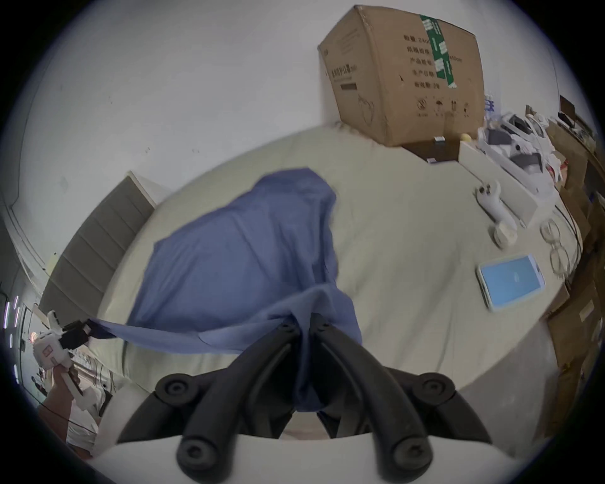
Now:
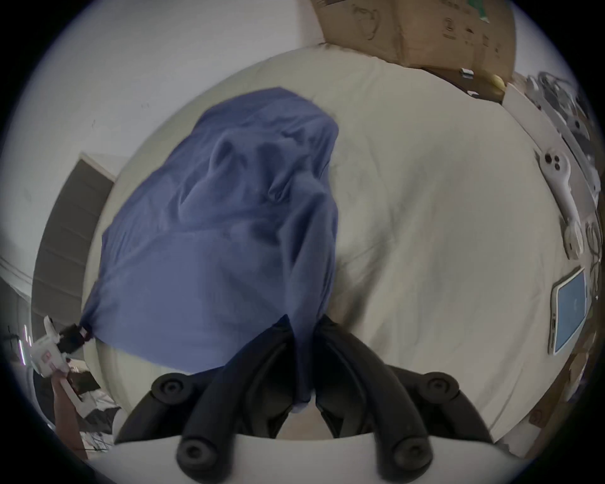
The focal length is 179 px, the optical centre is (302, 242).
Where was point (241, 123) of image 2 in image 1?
[282, 191]
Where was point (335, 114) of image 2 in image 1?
[336, 188]
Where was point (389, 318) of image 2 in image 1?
[348, 278]
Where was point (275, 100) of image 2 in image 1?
[302, 179]
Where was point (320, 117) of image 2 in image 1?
[327, 191]
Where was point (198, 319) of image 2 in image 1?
[251, 282]
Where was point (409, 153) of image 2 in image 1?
[369, 210]
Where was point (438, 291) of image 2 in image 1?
[374, 268]
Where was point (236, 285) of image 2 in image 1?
[277, 265]
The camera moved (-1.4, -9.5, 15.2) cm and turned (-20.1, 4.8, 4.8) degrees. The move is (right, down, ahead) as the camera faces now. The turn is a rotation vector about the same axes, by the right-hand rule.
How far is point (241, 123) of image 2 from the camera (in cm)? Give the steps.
In image 1: (282, 191)
Lens distortion: too large to triangulate
Depth ≈ 20.3 cm
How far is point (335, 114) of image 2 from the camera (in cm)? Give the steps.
In image 1: (336, 188)
Lens distortion: too large to triangulate
Depth ≈ 19.8 cm
